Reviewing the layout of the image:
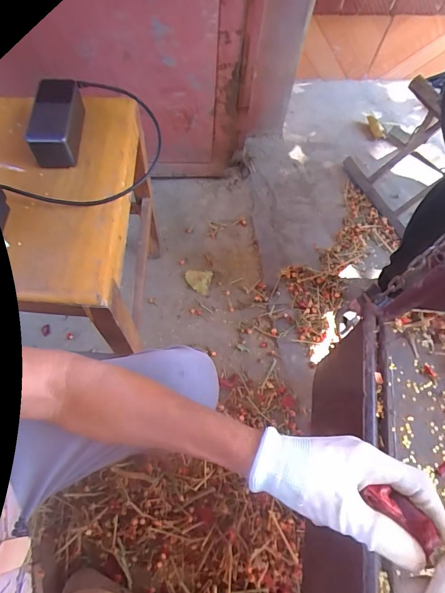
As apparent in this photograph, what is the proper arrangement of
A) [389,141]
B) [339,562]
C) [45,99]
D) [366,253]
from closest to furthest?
[45,99] → [339,562] → [366,253] → [389,141]

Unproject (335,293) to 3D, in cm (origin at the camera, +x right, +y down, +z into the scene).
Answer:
(27.3, -0.7, 86.2)

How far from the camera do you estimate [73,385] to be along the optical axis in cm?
33.6

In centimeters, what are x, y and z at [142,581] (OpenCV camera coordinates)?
(-14.5, 51.5, 64.5)

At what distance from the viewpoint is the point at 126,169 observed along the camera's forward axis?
1.692 feet

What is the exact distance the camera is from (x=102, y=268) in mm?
438

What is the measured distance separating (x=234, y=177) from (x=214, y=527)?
0.851m

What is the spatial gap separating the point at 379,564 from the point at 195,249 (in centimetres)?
76.6

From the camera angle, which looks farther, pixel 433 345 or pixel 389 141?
pixel 389 141

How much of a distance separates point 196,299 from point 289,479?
0.638m

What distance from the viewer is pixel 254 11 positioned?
65.5 centimetres

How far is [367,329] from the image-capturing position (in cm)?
41.1

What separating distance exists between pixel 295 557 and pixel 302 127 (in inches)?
42.19

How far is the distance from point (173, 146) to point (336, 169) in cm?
45.6

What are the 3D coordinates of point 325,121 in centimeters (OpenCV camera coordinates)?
(30.3, -51.8, 105.8)

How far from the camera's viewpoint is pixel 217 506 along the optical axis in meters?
0.684

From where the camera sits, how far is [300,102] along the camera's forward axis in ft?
3.515

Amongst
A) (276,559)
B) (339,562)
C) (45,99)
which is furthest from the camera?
(339,562)

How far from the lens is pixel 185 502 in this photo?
26.77 inches

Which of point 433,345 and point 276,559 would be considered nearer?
point 433,345

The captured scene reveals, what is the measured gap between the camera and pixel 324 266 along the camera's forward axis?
885mm

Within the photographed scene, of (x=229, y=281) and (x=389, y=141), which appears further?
(x=389, y=141)

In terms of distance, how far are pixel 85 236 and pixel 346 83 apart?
1069 millimetres
